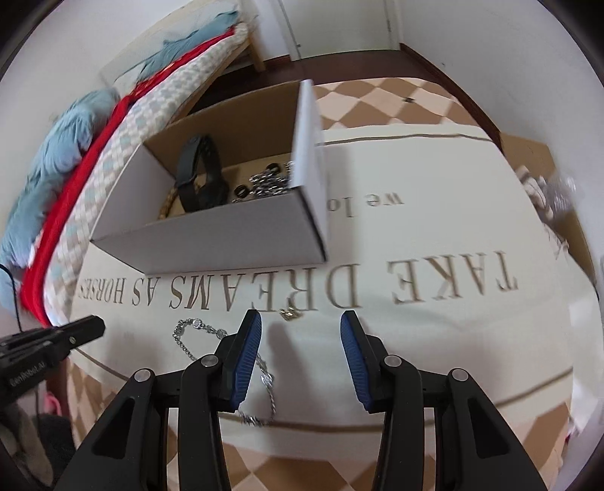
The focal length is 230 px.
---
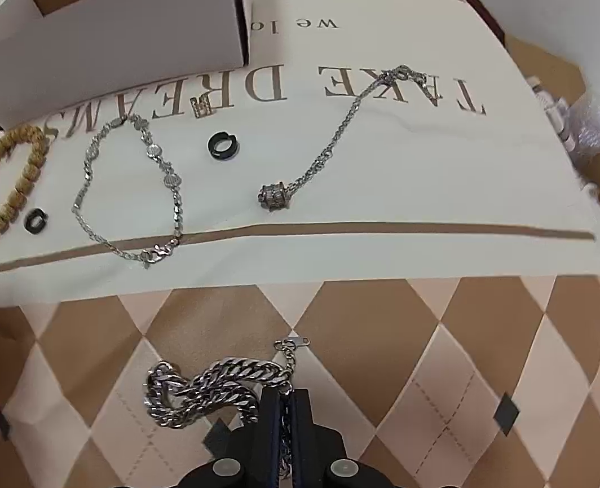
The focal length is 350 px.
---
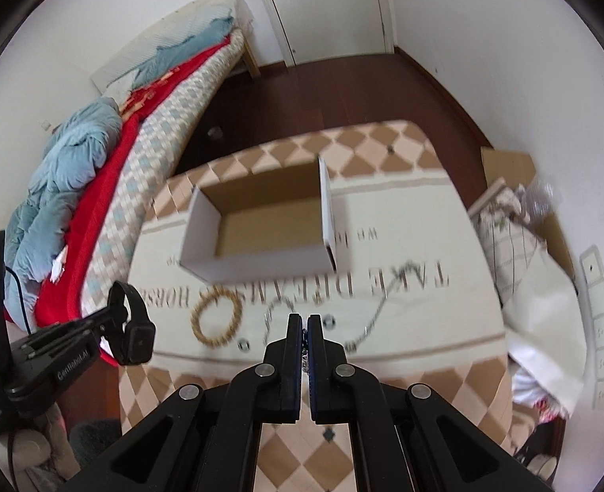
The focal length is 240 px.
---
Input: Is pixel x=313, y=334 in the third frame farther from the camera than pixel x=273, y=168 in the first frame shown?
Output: no
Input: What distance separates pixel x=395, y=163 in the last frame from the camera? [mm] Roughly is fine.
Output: 344
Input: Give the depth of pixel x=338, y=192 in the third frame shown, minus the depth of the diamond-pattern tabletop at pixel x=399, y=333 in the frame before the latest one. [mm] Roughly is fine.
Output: 206
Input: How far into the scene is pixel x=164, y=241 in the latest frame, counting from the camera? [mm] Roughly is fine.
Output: 391
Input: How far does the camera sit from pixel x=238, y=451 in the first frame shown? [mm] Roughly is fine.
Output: 108
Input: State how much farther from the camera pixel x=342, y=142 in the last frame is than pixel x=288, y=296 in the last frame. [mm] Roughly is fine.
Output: 102
